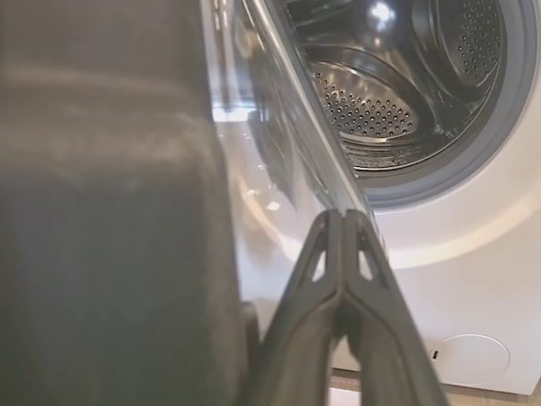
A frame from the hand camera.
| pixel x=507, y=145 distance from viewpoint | 44.0cm. |
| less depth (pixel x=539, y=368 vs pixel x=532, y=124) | Pixel x=532, y=124. |
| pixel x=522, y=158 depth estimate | 44.1cm. |
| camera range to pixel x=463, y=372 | 62.3cm. |
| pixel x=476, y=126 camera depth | 44.6cm. |
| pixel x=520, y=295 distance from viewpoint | 51.9cm. |
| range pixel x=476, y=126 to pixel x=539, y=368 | 37.9cm. |
